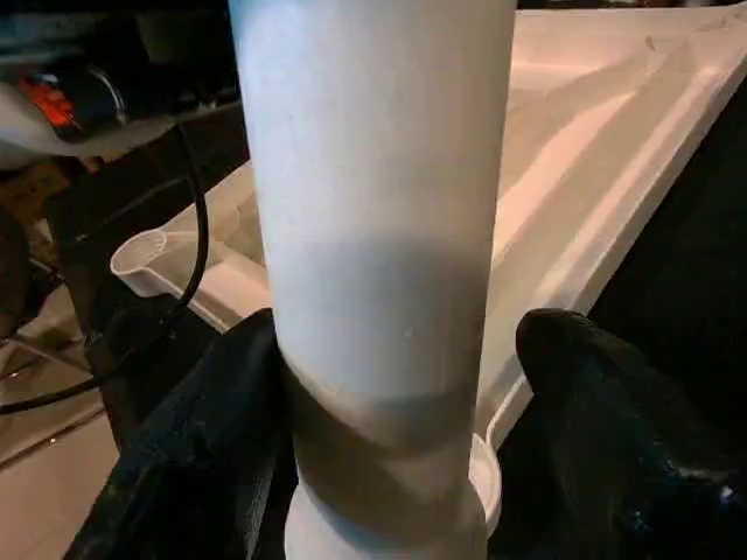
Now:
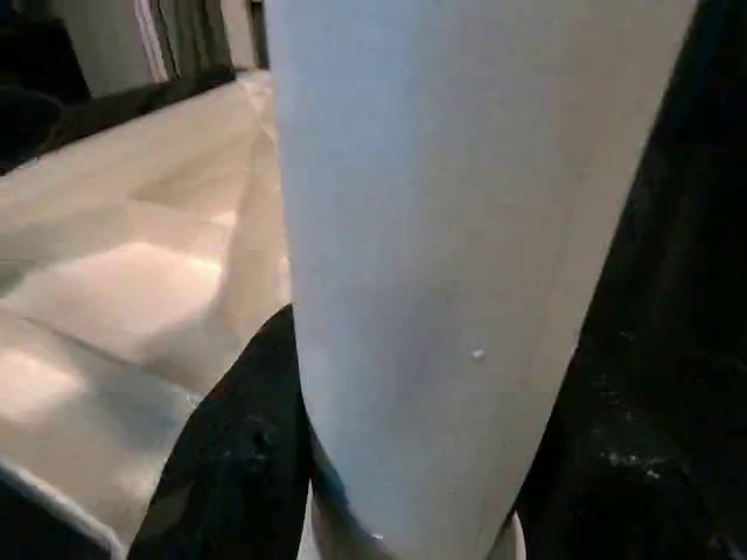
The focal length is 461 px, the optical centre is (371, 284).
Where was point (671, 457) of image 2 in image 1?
on the gripper
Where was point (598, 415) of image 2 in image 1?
on the gripper
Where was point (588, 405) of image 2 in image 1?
on the gripper
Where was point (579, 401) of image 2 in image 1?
on the gripper
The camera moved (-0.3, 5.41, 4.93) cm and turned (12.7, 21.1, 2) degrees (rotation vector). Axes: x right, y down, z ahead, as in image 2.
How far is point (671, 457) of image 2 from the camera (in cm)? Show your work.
In image 1: it moves with the camera, so can't triangulate
Depth by eye ~ 5.8 cm
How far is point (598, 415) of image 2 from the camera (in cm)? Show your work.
In image 1: it moves with the camera, so can't triangulate
Depth by eye ~ 6.5 cm
